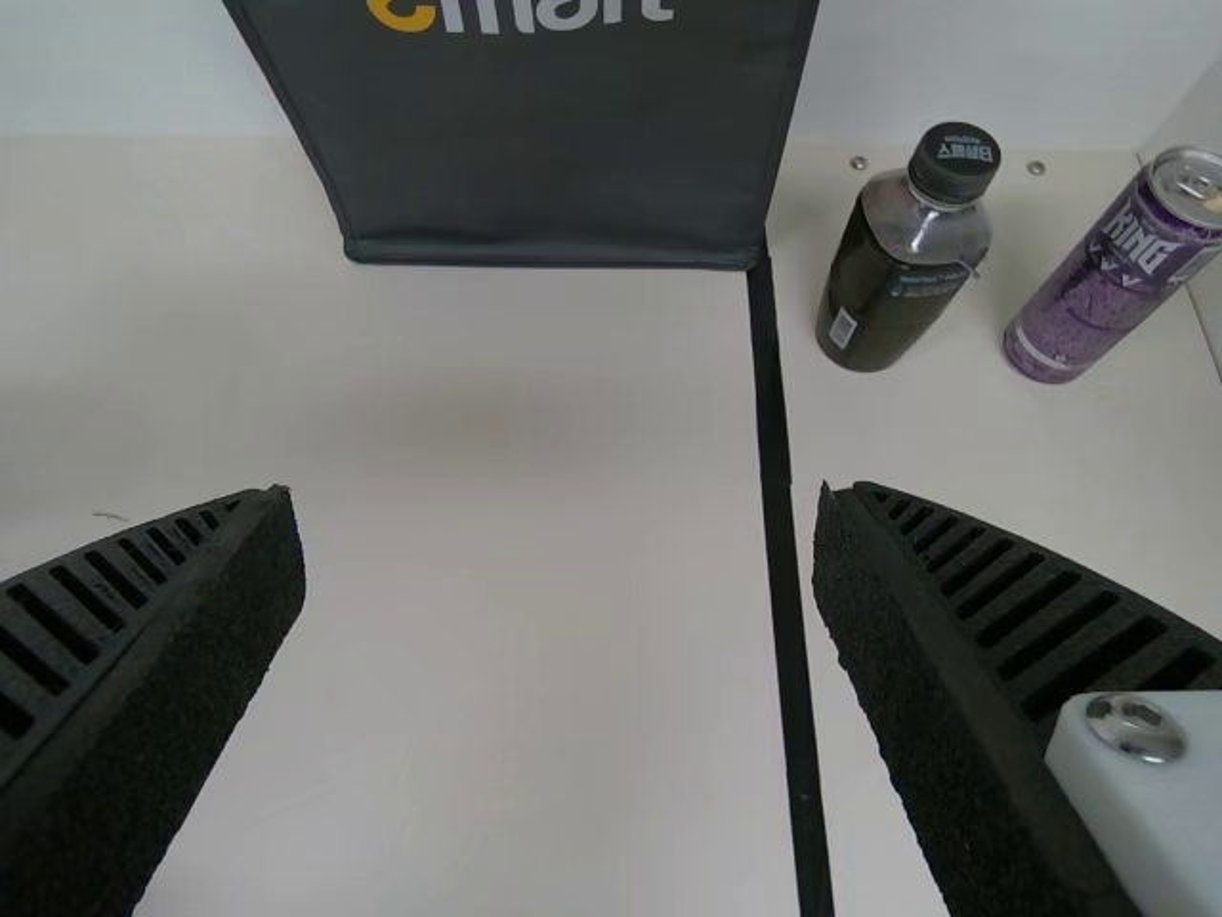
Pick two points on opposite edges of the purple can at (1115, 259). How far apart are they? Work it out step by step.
True size ≈ 5.5 cm
Edges: (1086, 234), (1163, 300)
Size in pixels = √((1163 - 1086)² + (300 - 234)²) = 101 px
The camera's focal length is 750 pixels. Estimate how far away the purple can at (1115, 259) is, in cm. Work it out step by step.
Distance from the camera = focal length × true size / size in pixels = 750 × 5.5 / 101 = 40.8 cm
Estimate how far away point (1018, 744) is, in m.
0.07
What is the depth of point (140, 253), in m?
0.55
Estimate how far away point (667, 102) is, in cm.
42.5
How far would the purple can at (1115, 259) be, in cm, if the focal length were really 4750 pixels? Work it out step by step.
Distance from the camera = focal length × true size / size in pixels = 4750 × 5.5 / 101 = 258.7 cm
